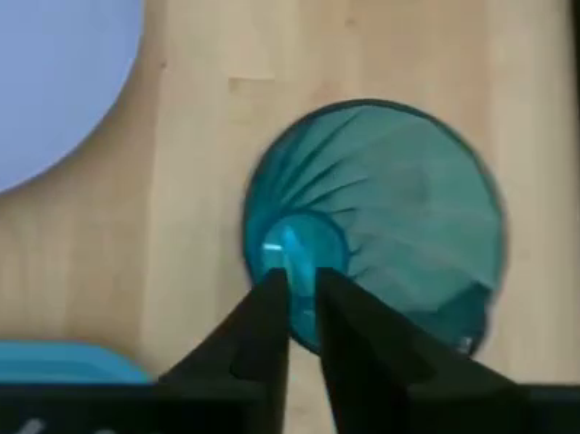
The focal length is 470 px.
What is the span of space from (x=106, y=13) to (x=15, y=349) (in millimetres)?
211

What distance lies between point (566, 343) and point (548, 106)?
161mm

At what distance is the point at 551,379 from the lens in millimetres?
315

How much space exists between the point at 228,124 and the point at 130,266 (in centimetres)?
11.1

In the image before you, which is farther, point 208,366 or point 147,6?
point 147,6

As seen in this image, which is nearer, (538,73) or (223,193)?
(223,193)

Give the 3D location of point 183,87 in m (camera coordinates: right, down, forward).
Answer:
(-0.071, -0.086, 0.306)

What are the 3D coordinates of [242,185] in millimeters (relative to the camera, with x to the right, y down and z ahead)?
(-32, -21, 303)

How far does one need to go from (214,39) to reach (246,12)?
0.030 metres

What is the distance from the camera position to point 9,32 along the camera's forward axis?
0.960 ft

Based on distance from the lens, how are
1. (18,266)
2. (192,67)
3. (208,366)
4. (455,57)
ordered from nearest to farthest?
(208,366) → (18,266) → (192,67) → (455,57)

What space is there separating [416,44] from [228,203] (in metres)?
0.174

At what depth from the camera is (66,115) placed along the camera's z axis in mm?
281

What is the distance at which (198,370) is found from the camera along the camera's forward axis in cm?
6.0

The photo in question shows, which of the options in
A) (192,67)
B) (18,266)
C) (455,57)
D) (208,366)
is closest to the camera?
(208,366)

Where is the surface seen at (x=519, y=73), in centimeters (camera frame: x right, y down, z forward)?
(16.2, -10.2, 34.3)

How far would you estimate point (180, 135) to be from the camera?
301 mm

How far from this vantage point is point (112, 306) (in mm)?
281

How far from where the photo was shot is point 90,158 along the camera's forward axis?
0.953 feet

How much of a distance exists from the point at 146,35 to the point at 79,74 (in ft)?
0.170

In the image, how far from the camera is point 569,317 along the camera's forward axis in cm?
32.2

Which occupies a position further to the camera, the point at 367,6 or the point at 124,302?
the point at 367,6

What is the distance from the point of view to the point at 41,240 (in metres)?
0.279
